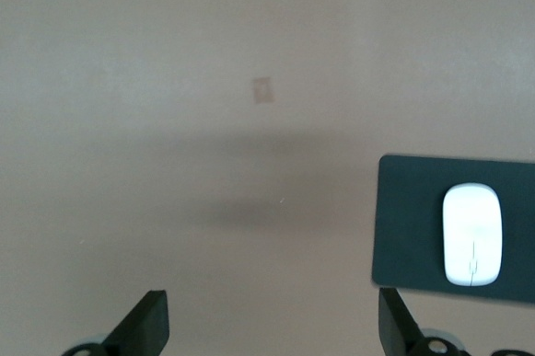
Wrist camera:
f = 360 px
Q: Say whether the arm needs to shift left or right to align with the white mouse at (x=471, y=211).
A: Right.
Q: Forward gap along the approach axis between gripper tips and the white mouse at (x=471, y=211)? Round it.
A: 22 cm.
